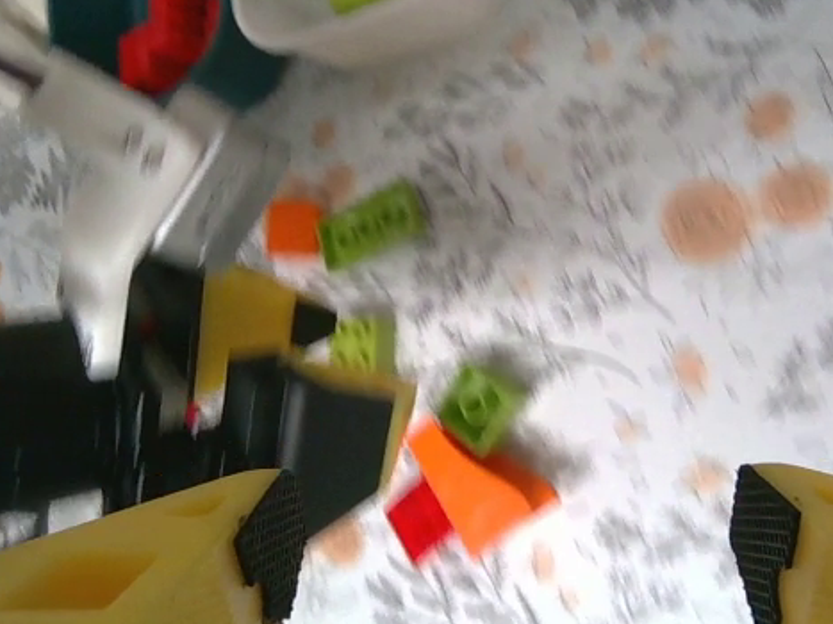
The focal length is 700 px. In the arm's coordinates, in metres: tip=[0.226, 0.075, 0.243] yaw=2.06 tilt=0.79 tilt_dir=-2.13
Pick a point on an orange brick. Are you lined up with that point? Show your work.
Orange brick: pixel (293, 220)
Where the gripper would land if lowered straight down: (763, 421)
Error right in the picture ~ -0.245 m
Error up in the picture ~ 0.115 m
Picture right, in the arm's axes = (cos(yaw), sin(yaw)) = (cos(2.06), sin(2.06)) = (-0.470, 0.883)
Picture up, in the arm's axes = (-sin(yaw), cos(yaw)) = (-0.883, -0.470)
Move = error right * picture right + error up * picture up = -0.245 * (-0.470, 0.883) + 0.115 * (-0.883, -0.470) = (0.014, -0.270) m
New position = tip + move = (0.226, 0.075) + (0.014, -0.270) = (0.240, -0.195) m
Distance to move = sqrt(0.014**2 + (-0.270)**2) = 0.270 m
Lined up (within 0.02 m)? 0.270 >= 0.02, so no
